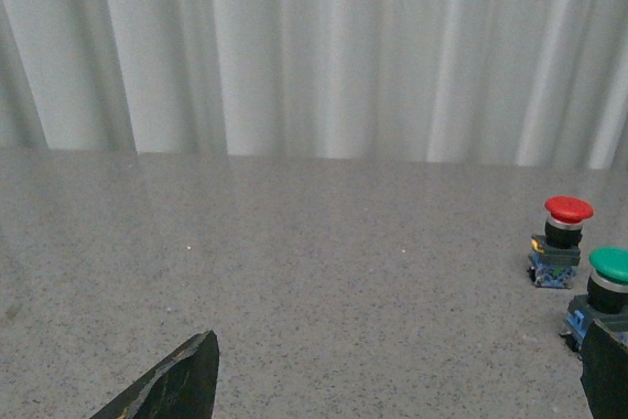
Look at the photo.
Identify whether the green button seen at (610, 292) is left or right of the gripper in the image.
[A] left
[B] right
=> [B]
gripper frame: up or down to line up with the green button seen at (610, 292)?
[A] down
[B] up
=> [A]
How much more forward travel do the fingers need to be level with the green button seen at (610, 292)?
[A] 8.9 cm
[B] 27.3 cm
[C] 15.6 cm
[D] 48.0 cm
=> [C]
